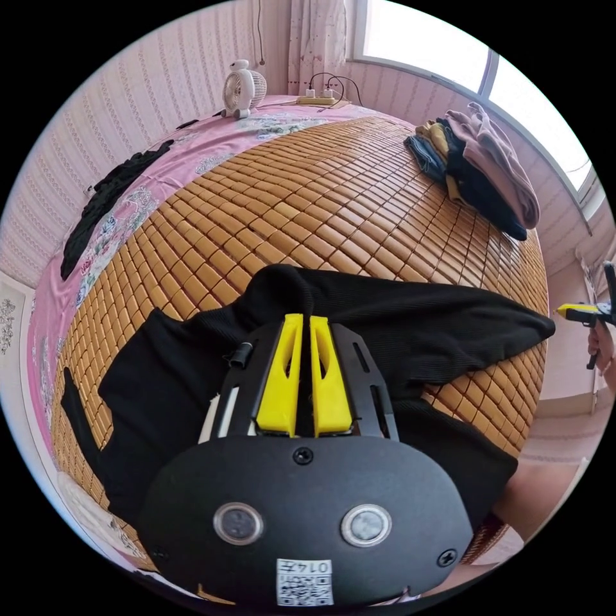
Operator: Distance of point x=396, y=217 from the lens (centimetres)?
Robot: 24.7 centimetres, roughly.
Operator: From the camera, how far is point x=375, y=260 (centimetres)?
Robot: Depth: 21.9 centimetres.
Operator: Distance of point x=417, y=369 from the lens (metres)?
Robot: About 0.168 metres from the camera.
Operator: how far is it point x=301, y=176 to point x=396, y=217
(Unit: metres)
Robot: Straight line: 0.186 metres.
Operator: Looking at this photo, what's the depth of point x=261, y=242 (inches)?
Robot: 8.9 inches or so.
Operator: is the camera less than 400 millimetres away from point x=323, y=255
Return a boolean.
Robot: true
